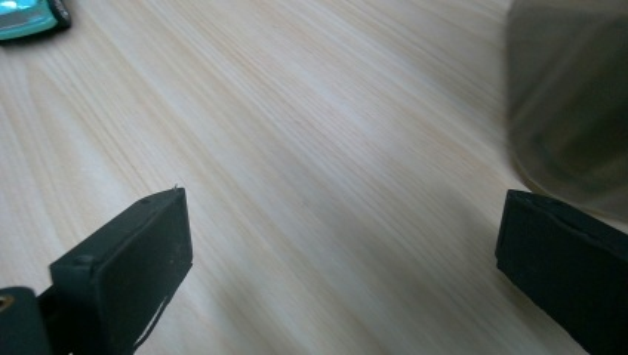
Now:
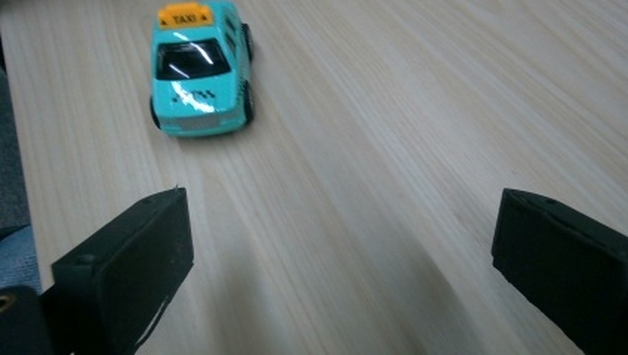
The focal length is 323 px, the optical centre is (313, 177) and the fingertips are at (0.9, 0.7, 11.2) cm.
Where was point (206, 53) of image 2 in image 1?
out of view
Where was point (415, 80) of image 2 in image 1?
out of view
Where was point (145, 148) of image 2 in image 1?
out of view
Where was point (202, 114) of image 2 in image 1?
[9, 11]
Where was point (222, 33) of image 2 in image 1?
out of view
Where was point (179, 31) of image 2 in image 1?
out of view
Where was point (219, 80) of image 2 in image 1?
out of view
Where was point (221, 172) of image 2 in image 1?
[44, 65]
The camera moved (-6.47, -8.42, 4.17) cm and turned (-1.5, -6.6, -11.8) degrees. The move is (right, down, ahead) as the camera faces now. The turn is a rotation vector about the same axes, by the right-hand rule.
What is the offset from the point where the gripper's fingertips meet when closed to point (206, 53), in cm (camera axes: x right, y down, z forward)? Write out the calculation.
Match in image 1: out of view, so can't triangulate
Estimated depth ≈ 12.2 cm
Right of the camera = (x - centre x) · depth / focal length = (206 - 313) · 12.2 / 323 = -4.0 cm
Down from the camera = (y - centre y) · depth / focal length = (53 - 177) · 12.2 / 323 = -4.7 cm
Offset = (right, down, depth) - fingertips = (-4.0, -4.7, 12.2) - (0.9, 0.7, 11.2) = (-4.9, -5.4, 1.0) cm
Between the fingers? no
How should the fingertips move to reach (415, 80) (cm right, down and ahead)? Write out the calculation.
Match in image 1: out of view, so can't triangulate
Estimated depth ≈ 15.3 cm
Right of the camera = (x - centre x) · depth / focal length = (415 - 313) · 15.3 / 323 = 4.8 cm
Down from the camera = (y - centre y) · depth / focal length = (80 - 177) · 15.3 / 323 = -4.6 cm
Offset = (right, down, depth) - fingertips = (4.8, -4.6, 15.3) - (0.9, 0.7, 11.2) = (3.9, -5.3, 4.1) cm
Between the fingers? no
